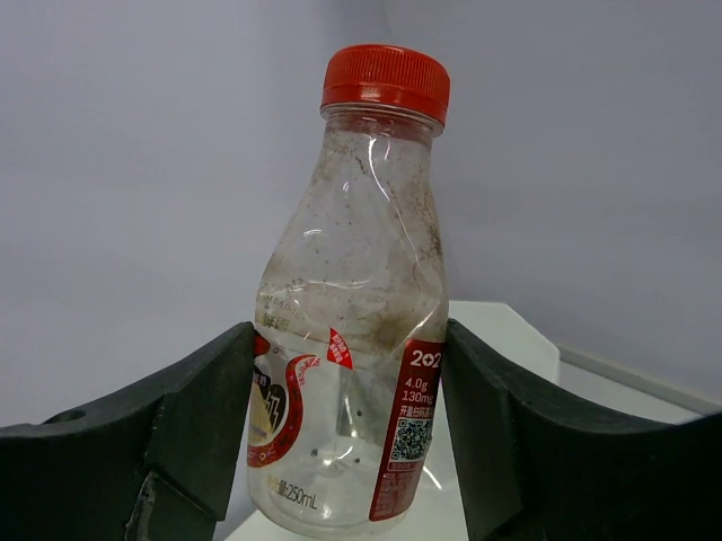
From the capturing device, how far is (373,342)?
122 mm

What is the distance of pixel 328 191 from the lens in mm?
134

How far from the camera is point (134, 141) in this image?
18.51 inches

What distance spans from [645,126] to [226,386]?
54.6 centimetres

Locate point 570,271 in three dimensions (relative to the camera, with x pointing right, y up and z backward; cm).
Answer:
(31.6, 0.4, -67.7)

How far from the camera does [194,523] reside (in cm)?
9.4

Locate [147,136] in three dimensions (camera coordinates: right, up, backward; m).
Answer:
(-0.232, 0.147, -0.476)

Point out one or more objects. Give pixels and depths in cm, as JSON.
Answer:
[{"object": "bottle", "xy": [355, 327], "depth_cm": 12.2}]

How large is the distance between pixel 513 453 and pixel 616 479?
2.8 centimetres

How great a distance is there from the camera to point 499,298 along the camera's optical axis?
842 millimetres

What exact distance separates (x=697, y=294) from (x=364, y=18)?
562mm

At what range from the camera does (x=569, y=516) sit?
6.1 cm

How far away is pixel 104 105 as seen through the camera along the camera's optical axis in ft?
1.45

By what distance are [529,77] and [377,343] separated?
1.824ft

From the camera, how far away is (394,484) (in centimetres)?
12.7

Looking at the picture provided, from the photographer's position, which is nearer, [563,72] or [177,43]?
[177,43]

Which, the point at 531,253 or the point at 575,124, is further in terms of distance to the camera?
the point at 531,253

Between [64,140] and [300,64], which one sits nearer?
[64,140]
